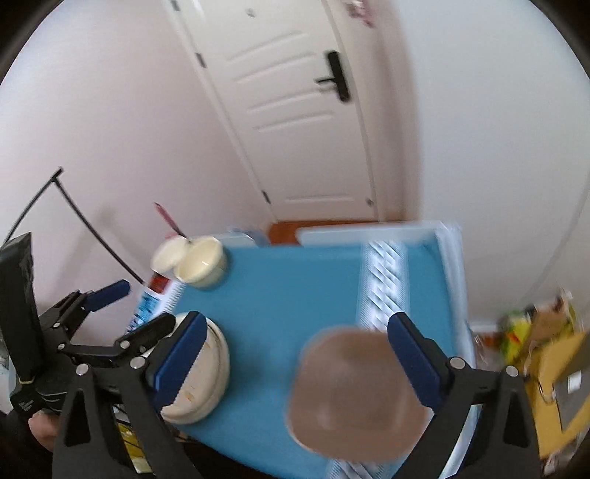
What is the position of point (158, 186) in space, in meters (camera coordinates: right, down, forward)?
(-0.616, -0.280, 0.862)

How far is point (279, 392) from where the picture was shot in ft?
0.87

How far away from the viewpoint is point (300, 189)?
4.921 feet

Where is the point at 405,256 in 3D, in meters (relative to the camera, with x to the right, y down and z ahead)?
(0.182, 0.013, 0.347)

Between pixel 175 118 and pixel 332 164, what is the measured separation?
91.9 cm

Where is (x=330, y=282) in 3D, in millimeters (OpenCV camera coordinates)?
(57, 54, 361)

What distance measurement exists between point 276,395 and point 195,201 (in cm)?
105.5

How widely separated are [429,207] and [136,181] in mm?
1035

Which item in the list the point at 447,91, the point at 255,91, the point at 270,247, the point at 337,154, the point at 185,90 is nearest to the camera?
the point at 447,91

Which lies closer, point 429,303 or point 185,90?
point 429,303

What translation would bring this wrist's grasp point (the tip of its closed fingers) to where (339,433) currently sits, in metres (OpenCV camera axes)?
(0.051, 0.182, 0.069)

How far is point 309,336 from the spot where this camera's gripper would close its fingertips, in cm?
20.4

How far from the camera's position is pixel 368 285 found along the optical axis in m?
0.34

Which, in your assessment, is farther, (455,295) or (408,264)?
(408,264)

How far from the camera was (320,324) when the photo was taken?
1.048 ft

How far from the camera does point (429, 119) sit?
0.31 meters

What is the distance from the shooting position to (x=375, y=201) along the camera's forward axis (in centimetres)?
140.9

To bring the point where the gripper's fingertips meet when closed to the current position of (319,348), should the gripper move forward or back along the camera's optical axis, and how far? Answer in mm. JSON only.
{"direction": "forward", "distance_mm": 107}

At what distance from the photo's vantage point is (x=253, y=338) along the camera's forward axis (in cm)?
33.5

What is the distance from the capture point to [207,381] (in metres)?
0.26

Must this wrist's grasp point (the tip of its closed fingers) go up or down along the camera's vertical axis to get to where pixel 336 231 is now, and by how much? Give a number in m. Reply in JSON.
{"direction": "up", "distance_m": 0.067}

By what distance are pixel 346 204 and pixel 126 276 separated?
4.426ft

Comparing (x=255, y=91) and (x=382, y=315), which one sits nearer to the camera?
(x=382, y=315)

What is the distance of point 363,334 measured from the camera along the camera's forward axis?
23.3 centimetres

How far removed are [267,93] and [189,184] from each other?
641 millimetres

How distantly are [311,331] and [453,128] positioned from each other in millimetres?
434

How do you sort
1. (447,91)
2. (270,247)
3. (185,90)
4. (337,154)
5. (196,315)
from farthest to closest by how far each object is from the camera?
(337,154) > (185,90) > (270,247) > (447,91) > (196,315)
